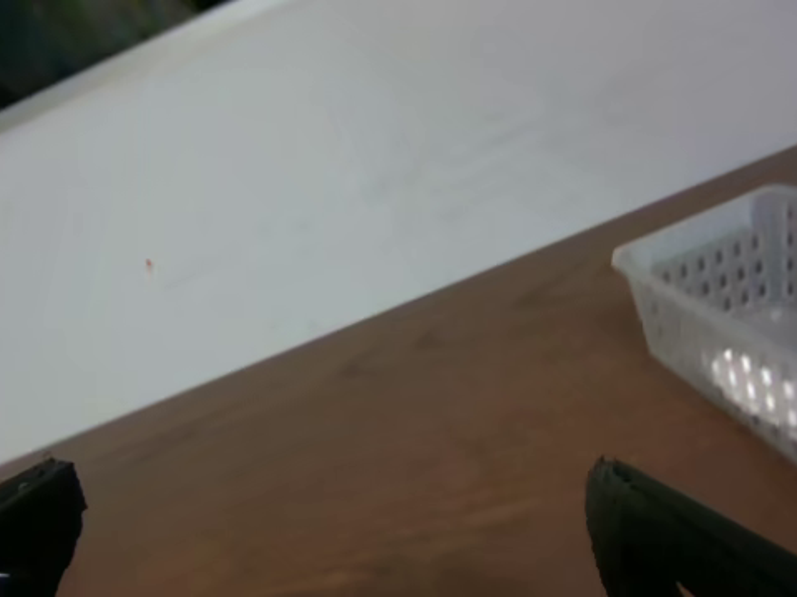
Prompt: What's the spacing between the jaw tips and the white basket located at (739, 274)?
A: 11 in B: 26 in C: 17 in D: 7 in
Response: C

